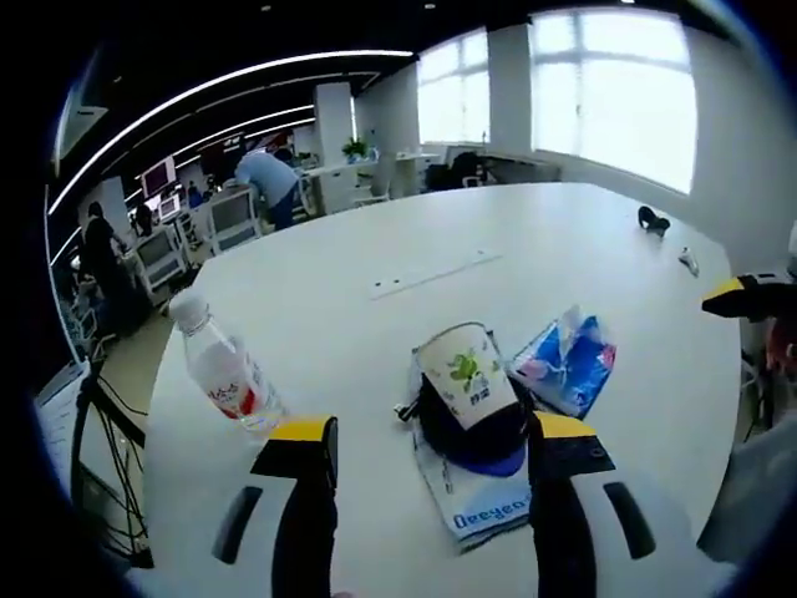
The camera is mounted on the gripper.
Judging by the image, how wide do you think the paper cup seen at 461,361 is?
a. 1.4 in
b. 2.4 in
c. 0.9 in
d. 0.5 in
b.
